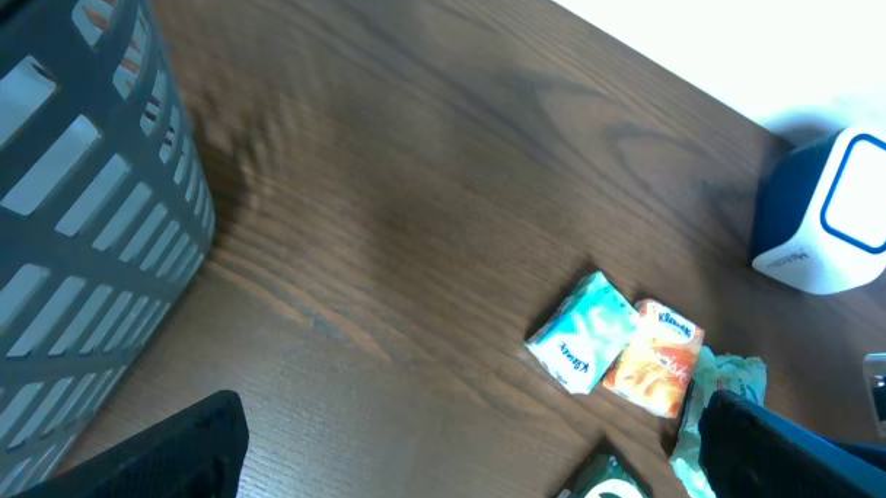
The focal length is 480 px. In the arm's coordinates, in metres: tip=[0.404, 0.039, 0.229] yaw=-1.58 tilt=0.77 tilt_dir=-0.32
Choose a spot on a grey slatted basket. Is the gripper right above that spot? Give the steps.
Grey slatted basket: at (105, 194)
Going straight down, the gripper lands at: (365, 391)
Gap right in the image ≈ -0.104 m
Gap up in the image ≈ 0.065 m
Image right, in the arm's axes = (cos(yaw), sin(yaw)) = (cos(-1.58), sin(-1.58)) = (-0.009, -1.000)
Image up, in the arm's axes = (-sin(yaw), cos(yaw)) = (1.000, -0.009)
Move = gap right · image right + gap up · image up = -0.104 · (-0.009, -1.000) + 0.065 · (1.000, -0.009) = (0.066, 0.103) m
New position = tip + move = (0.404, 0.039) + (0.066, 0.103) = (0.470, 0.142) m
Length of the move = √(0.066² + 0.103²) = 0.122 m
Lined up (within 0.02 m)? 0.122 ≥ 0.02, so no
